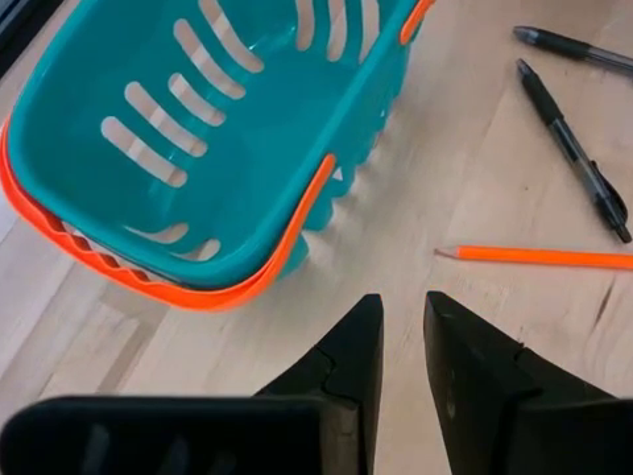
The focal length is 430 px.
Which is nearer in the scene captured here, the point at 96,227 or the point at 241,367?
the point at 96,227

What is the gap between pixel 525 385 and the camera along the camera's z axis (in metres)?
0.058

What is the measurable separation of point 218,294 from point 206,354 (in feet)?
0.324

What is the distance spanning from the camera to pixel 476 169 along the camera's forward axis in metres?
0.269

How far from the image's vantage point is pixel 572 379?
0.196 feet

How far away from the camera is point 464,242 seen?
255 mm

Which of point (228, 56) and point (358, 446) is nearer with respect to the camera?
point (358, 446)

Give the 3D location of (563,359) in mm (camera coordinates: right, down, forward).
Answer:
(136, 67, 222)

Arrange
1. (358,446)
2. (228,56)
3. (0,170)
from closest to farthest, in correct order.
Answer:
1. (358,446)
2. (0,170)
3. (228,56)

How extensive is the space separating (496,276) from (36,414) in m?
0.244

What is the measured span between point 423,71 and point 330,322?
0.620ft

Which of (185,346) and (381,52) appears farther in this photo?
(185,346)

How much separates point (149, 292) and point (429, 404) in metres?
0.155

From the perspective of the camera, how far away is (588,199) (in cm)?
24.8

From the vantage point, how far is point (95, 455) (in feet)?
0.128

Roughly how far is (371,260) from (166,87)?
0.576 feet

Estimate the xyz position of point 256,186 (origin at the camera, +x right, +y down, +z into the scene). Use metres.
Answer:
(-0.040, -0.034, 0.295)

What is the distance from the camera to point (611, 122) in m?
0.261

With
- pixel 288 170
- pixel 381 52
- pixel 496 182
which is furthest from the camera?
pixel 288 170

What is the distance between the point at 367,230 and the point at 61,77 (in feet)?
0.607

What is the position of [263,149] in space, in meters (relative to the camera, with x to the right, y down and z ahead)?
(-0.037, -0.061, 0.304)

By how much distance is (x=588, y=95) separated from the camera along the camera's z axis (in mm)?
271

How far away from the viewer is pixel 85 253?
0.203 meters
